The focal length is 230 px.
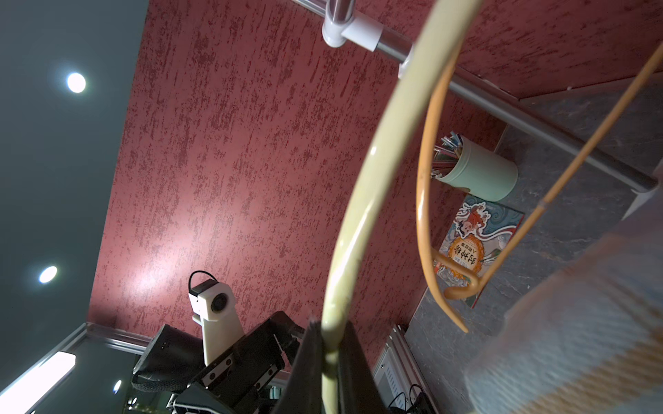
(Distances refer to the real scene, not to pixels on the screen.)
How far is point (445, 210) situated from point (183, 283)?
0.830 meters

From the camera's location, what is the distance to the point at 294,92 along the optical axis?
0.614 m

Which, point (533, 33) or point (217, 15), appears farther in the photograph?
point (217, 15)

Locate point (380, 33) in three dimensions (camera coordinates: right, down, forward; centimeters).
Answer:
(5.2, -15.5, 22.9)

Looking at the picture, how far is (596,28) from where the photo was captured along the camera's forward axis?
0.359 m

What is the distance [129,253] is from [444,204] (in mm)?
942

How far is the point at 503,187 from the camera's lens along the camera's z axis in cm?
54.5

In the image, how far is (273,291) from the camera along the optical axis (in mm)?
739

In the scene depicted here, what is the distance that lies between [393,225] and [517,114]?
0.486 m

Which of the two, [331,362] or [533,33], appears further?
[533,33]

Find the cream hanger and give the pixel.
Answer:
(363, 200)

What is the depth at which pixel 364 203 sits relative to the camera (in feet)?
0.189

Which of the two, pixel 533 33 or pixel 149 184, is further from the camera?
pixel 149 184

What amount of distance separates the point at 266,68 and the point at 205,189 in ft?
1.127

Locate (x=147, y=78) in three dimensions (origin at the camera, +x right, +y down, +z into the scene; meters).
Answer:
(-0.447, -0.287, 0.576)

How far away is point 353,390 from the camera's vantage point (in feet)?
0.207

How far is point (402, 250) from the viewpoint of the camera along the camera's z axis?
2.439 ft

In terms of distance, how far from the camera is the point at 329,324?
7.9 centimetres
